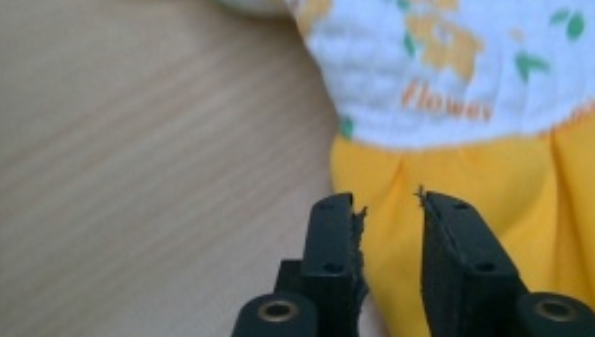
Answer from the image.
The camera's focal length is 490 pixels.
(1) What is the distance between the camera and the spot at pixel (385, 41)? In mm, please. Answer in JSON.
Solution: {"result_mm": 163}
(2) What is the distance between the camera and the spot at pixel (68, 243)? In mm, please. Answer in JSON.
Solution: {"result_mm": 167}
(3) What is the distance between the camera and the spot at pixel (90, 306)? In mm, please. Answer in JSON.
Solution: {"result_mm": 154}
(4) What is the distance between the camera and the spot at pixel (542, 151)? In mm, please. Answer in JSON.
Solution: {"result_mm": 153}
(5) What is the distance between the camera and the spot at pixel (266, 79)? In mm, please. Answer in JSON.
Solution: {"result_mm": 199}
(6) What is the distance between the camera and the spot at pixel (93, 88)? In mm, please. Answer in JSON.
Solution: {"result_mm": 205}
